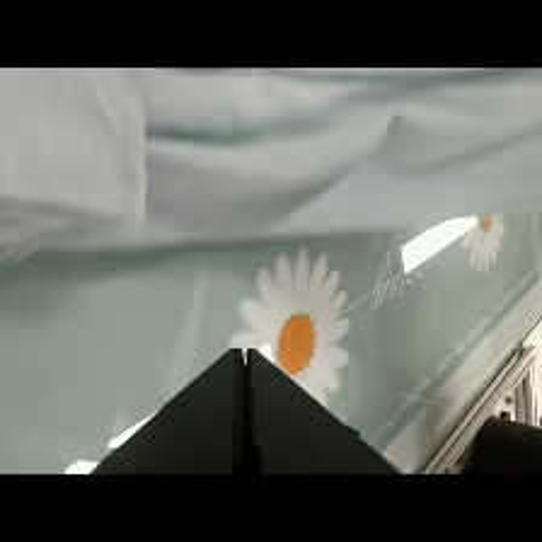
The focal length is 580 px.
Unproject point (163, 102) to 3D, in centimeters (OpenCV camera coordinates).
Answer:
(-4.3, -8.6, 28.0)

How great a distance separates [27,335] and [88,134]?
0.09 metres

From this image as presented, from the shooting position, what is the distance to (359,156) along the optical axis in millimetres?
411

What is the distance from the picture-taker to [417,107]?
0.47 metres

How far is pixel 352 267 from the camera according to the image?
1.358 feet

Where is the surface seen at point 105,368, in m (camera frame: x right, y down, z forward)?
(-0.067, 0.041, 0.266)

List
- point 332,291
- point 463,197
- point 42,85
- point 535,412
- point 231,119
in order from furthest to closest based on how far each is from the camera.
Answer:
point 535,412, point 463,197, point 332,291, point 231,119, point 42,85

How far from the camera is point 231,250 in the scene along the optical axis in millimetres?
322

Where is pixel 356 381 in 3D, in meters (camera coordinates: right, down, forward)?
(0.077, 0.074, 0.428)

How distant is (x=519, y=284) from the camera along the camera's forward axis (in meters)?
0.68

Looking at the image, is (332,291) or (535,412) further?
(535,412)

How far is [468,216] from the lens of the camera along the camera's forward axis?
21.97 inches

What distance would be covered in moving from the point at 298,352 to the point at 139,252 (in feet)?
0.46

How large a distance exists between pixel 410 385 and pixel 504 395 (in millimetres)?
202

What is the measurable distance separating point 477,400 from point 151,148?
18.69 inches

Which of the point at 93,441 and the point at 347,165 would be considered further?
the point at 347,165

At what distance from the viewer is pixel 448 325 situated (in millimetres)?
541

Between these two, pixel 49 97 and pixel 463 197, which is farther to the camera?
pixel 463 197

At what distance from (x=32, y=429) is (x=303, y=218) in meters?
0.20

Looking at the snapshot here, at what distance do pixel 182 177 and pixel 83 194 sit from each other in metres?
0.06

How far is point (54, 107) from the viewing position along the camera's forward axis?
238 millimetres

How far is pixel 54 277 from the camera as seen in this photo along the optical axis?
24.5 cm

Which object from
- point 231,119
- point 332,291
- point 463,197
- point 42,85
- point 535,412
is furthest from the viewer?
point 535,412
